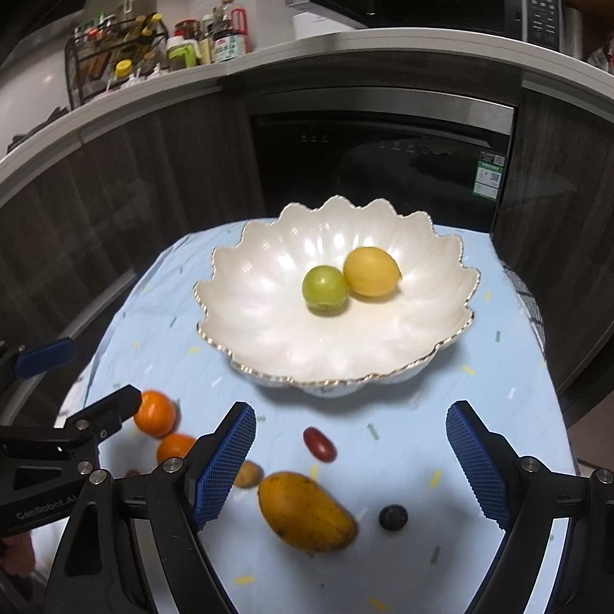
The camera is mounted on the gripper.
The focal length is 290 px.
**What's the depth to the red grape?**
Roughly 21.3 cm from the viewpoint.

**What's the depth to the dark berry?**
Roughly 17.3 cm from the viewpoint.

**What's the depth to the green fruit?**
Roughly 28.8 cm from the viewpoint.

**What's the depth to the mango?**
Roughly 16.1 cm from the viewpoint.

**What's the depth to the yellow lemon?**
Roughly 28.8 cm from the viewpoint.

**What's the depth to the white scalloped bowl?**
Roughly 30.3 cm from the viewpoint.

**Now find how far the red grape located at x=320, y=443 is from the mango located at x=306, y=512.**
Around 6.0 cm.

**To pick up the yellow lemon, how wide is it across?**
roughly 6.1 cm

